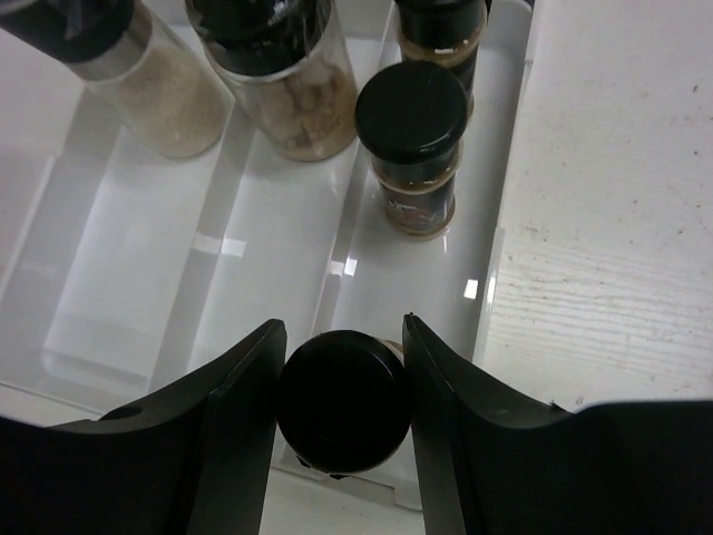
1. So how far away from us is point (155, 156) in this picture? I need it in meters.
~0.292 meters
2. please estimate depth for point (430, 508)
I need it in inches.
~3.8 inches
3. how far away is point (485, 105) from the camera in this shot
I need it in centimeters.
~26.1 centimeters
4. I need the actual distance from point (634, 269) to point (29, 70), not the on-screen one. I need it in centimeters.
~43.9 centimeters
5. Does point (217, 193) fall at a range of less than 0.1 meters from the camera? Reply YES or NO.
NO
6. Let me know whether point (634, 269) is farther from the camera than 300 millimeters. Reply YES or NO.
NO
